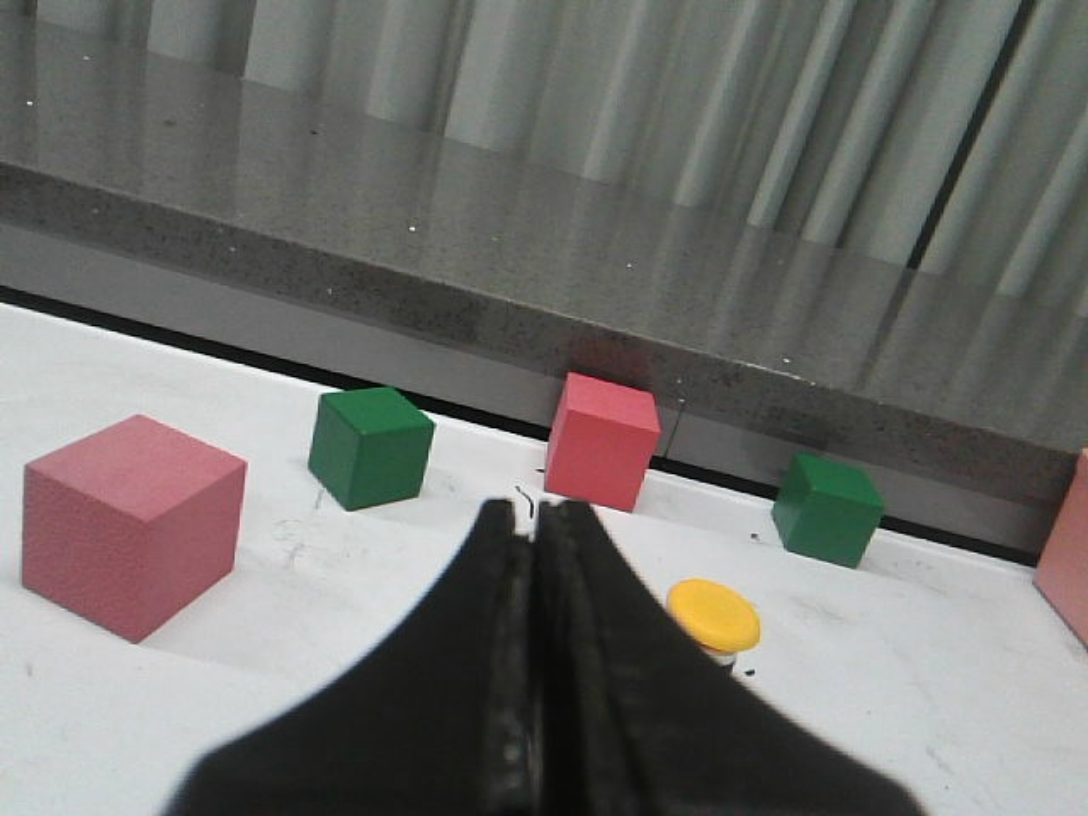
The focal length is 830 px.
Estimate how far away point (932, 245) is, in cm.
117.0
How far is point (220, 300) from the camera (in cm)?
57.3
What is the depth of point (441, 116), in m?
1.17
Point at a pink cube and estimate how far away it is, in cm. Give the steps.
Pixel: (130, 526)
Opposite edges: (25, 477), (231, 570)
Size in pixels = sqrt((231 - 25)^2 + (570 - 477)^2) = 226 px
Actual size: about 9.4 cm
Depth = focal length * actual size / size in pixels = 830 * 9.4 / 226 = 34.5 cm
